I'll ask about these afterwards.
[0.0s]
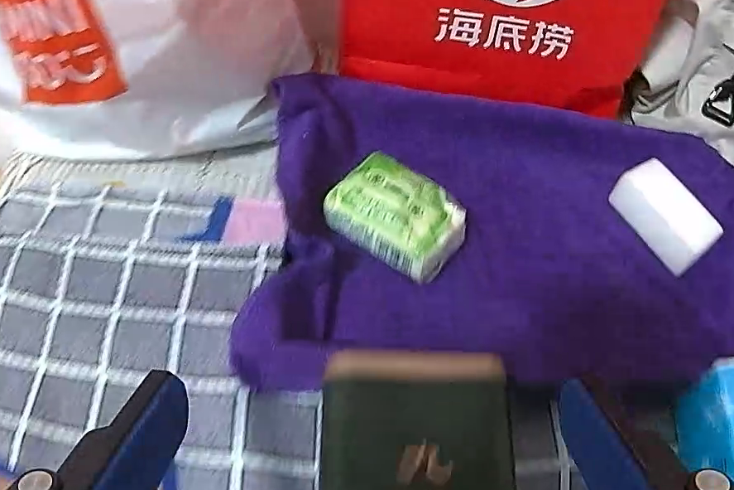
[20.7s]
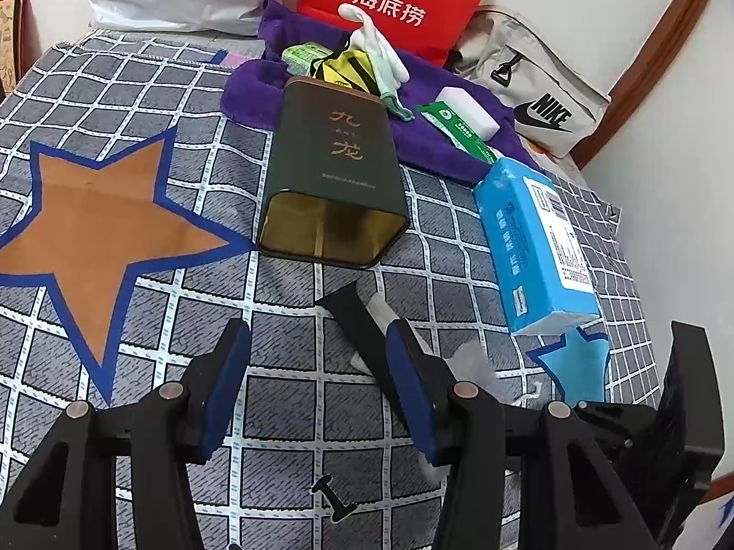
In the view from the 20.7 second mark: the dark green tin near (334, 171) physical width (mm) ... 78
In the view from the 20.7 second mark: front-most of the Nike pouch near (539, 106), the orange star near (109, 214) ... orange star
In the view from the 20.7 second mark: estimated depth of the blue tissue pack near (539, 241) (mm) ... 221
